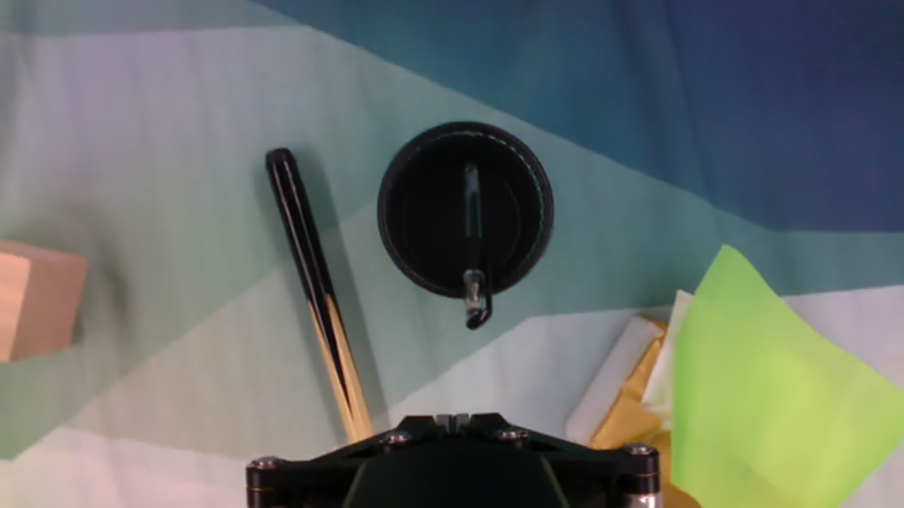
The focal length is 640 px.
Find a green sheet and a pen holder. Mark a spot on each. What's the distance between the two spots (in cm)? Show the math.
Green sheet: at (788, 414), depth ≈ 36.9 cm
Pen holder: at (466, 192), depth ≈ 39.3 cm
Difference across the image ≈ 22.7 cm
Depth difference = 39.3 - 36.9 = 2.4 cm
Straight-line distance = √(difference across the image² + depth difference²) = √(22.7² + 2.4²) = 22.8 cm
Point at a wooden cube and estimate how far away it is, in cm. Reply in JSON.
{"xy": [43, 274], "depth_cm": 36.8}
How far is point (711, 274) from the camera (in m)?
0.373
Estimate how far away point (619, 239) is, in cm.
42.2
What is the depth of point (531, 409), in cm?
42.0
